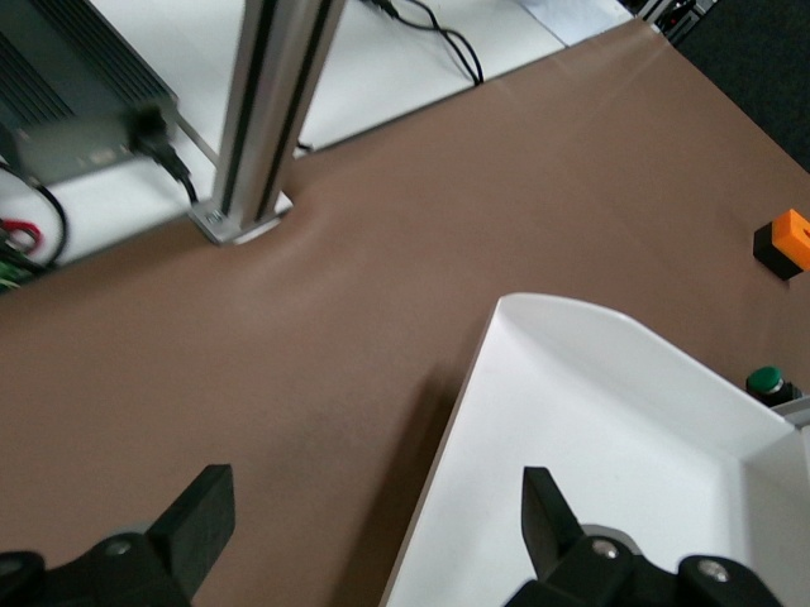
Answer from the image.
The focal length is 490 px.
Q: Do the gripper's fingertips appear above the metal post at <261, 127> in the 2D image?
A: no
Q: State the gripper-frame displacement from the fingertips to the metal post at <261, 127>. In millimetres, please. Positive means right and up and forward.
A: (-86, +166, +168)
